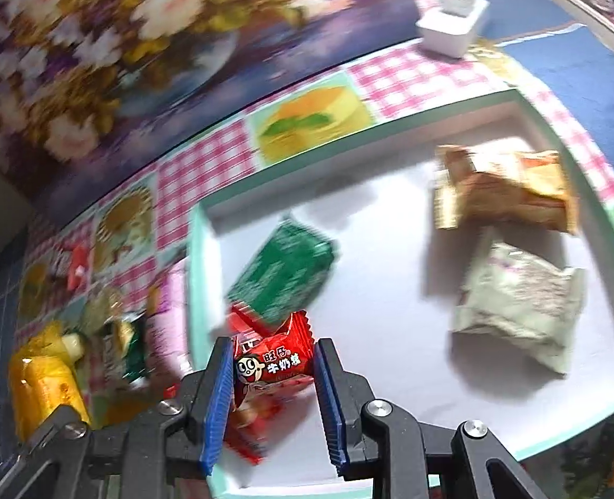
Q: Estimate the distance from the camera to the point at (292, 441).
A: It's roughly 183 mm from the lens.
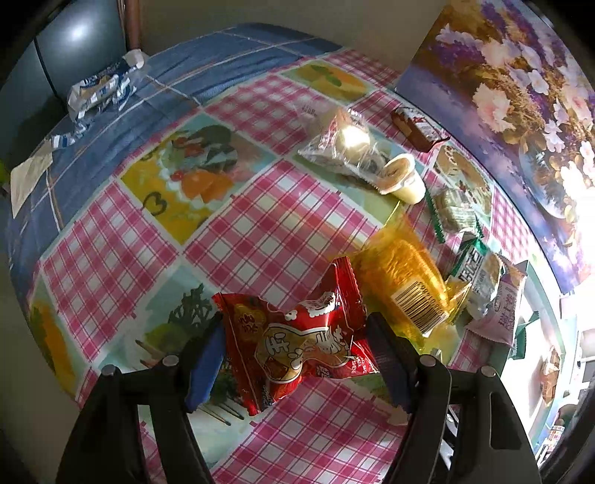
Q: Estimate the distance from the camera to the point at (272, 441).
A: It's roughly 123 mm from the lens.
